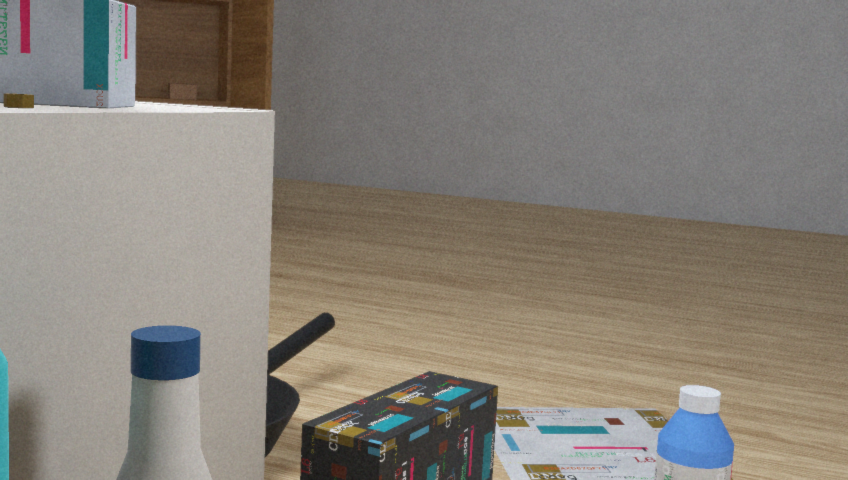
What distance separates the nut at x=18, y=100 from the camera? Round it. -> About 20 inches.
How far is the bottle at x=695, y=439 to the nut at x=18, y=100? Round it. -> About 21 inches.
The bottle at x=695, y=439 is how far from the camera? Round it. -> About 30 inches.
the depth at the point at x=505, y=389? Round it. -> About 47 inches.
What is the range offset of the point at x=623, y=248 behind the point at x=274, y=353? Round it. -> About 49 inches.
